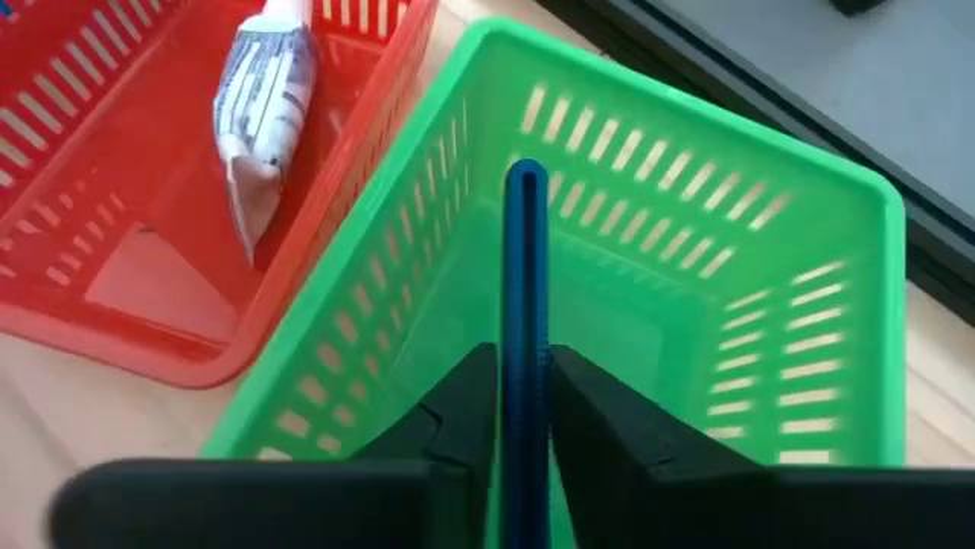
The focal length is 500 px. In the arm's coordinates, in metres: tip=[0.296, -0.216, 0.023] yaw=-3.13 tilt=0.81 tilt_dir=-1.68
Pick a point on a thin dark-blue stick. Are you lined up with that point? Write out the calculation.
Thin dark-blue stick: pixel (524, 261)
Spot straight below the gripper: (531, 362)
Offset right in the image ~ -0.004 m
Offset up in the image ~ 0.020 m
Image right, in the arm's axes = (cos(yaw), sin(yaw)) = (cos(-3.13), sin(-3.13)) = (-1.000, -0.012)
Image up, in the arm's axes = (-sin(yaw), cos(yaw)) = (0.012, -1.000)
Move = offset right * image right + offset up * image up = -0.004 * (-1.000, -0.012) + 0.020 * (0.012, -1.000) = (0.004, -0.020) m
Goal = tip + move = (0.296, -0.216) + (0.004, -0.020) = (0.300, -0.236) m
Length of the move = sqrt(0.004**2 + (-0.020)**2) = 0.02040 m
Lined up (within 0.02 m)? 0.02040 >= 0.02, so no
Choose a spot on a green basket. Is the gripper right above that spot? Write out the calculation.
Green basket: pixel (732, 290)
Spot straight below the gripper: (531, 362)
Offset right in the image ~ 0.066 m
Offset up in the image ~ 0.030 m
Image right, in the arm's axes = (cos(yaw), sin(yaw)) = (cos(-3.13), sin(-3.13)) = (-1.000, -0.012)
Image up, in the arm's axes = (-sin(yaw), cos(yaw)) = (0.012, -1.000)
Move = offset right * image right + offset up * image up = 0.066 * (-1.000, -0.012) + 0.030 * (0.012, -1.000) = (-0.066, -0.031) m
Goal = tip + move = (0.296, -0.216) + (-0.066, -0.031) = (0.230, -0.247) m
Length of the move = sqrt((-0.066)**2 + (-0.031)**2) = 0.073 m
Lined up (within 0.02 m)? 0.073 >= 0.02, so no
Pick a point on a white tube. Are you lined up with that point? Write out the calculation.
White tube: pixel (262, 113)
Spot straight below the gripper: (531, 362)
Offset right in the image ~ -0.073 m
Offset up in the image ~ 0.072 m
Image right, in the arm's axes = (cos(yaw), sin(yaw)) = (cos(-3.13), sin(-3.13)) = (-1.000, -0.012)
Image up, in the arm's axes = (-sin(yaw), cos(yaw)) = (0.012, -1.000)
Move = offset right * image right + offset up * image up = -0.073 * (-1.000, -0.012) + 0.072 * (0.012, -1.000) = (0.074, -0.071) m
Goal = tip + move = (0.296, -0.216) + (0.074, -0.071) = (0.370, -0.287) m
Length of the move = sqrt(0.074**2 + (-0.071)**2) = 0.103 m
Lined up (within 0.02 m)? 0.103 >= 0.02, so no
